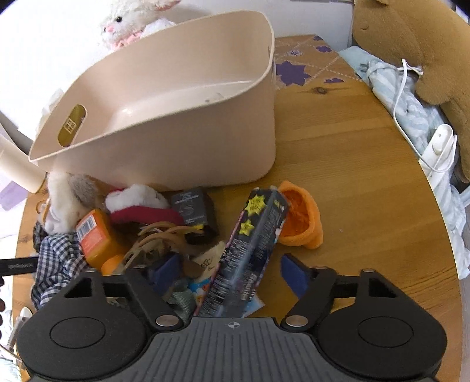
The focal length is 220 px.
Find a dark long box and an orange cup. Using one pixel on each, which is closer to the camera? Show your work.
Dark long box: at (250, 250), depth ≈ 14.5 cm
Orange cup: at (300, 217), depth ≈ 17.7 cm
Compare the depths: 14.5 < 17.7
Answer: dark long box
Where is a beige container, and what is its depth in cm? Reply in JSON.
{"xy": [182, 117], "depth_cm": 12.2}
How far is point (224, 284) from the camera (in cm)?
13.7
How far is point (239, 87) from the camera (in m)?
0.284
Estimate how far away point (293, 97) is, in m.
0.264
